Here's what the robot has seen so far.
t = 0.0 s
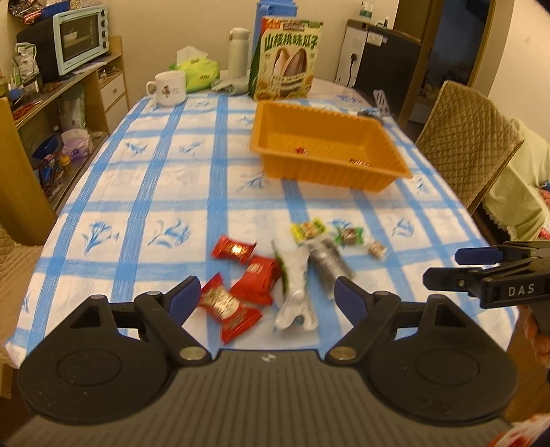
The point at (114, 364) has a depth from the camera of 5 cm.
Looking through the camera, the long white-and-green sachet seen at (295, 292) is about 26 cm away.
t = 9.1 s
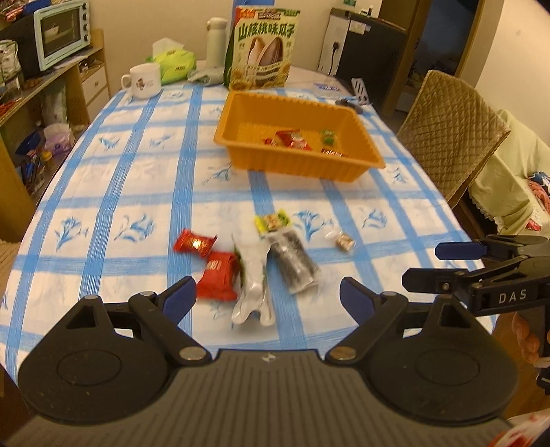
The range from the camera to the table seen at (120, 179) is 37 cm.
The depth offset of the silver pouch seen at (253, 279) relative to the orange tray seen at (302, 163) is -13 cm.
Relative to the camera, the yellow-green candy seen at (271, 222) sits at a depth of 34 cm.
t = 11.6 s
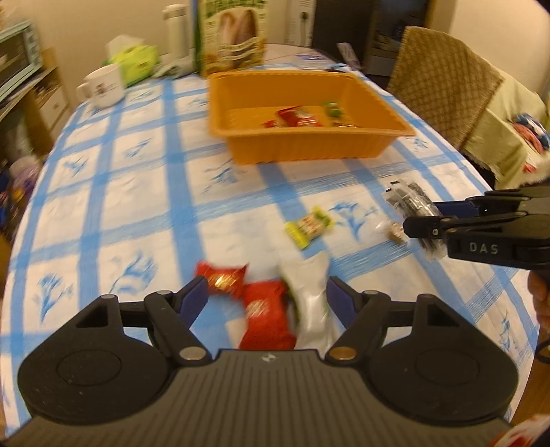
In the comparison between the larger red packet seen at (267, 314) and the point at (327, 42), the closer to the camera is the larger red packet seen at (267, 314).
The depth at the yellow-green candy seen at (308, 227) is 26 cm.
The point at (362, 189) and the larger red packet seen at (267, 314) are 21 cm apart.
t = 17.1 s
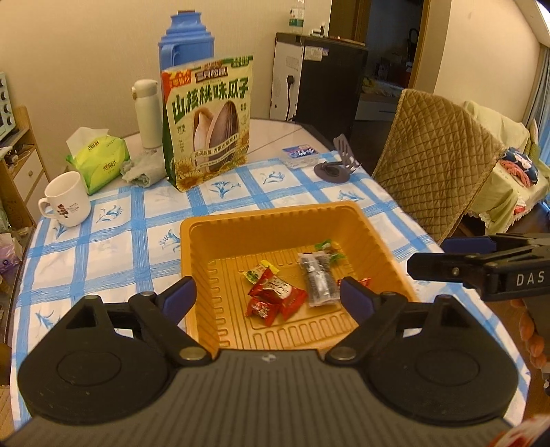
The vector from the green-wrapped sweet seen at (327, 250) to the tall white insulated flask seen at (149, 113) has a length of 53 cm.
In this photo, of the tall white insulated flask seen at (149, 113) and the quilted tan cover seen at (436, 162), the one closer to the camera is the tall white insulated flask.
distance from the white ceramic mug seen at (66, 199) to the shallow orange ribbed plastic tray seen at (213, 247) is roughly 29 cm
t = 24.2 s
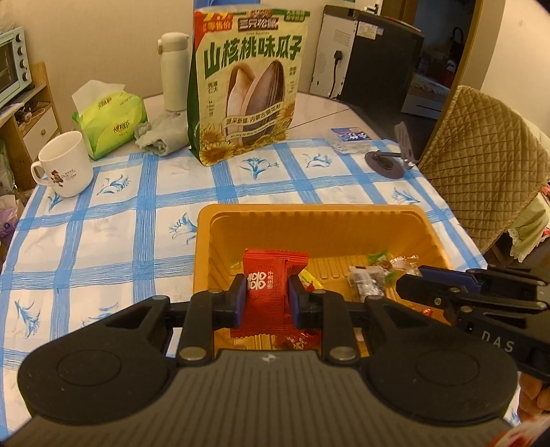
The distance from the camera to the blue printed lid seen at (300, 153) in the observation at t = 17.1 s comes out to 59 cm.
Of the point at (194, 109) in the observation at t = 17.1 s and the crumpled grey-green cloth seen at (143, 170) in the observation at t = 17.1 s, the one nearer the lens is the point at (194, 109) in the observation at t = 17.1 s.
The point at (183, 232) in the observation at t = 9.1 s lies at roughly 31 cm from the camera.
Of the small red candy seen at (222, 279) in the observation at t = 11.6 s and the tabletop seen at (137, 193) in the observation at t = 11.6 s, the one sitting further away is the tabletop.
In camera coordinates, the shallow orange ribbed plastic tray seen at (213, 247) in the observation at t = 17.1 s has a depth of 37 cm.
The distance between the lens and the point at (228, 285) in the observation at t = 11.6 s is 21 cm.
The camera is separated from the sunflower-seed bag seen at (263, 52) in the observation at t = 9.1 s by 58 cm.
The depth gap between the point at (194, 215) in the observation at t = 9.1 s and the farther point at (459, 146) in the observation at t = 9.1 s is 38 cm.
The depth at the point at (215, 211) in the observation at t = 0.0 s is 36 cm.
